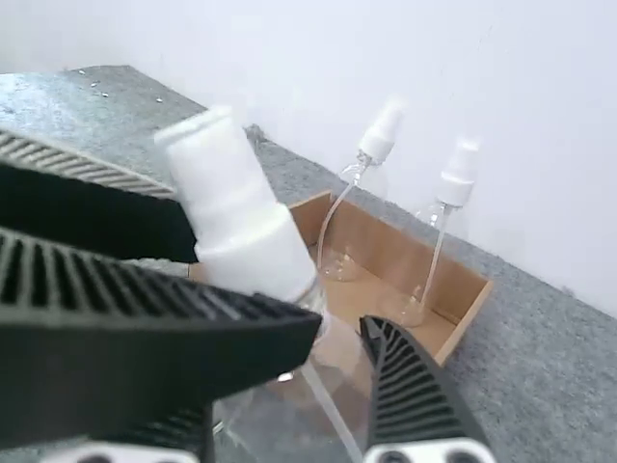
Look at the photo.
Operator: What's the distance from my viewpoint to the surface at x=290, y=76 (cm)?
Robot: ~52.6 cm
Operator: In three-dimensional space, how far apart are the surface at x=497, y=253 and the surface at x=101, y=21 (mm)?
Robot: ~675 mm
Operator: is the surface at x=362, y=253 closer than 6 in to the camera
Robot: no
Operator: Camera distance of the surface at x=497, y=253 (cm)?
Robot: ~45.6 cm
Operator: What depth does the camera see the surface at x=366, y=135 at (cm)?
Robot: ~30.9 cm
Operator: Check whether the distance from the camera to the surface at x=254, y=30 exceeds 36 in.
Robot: no
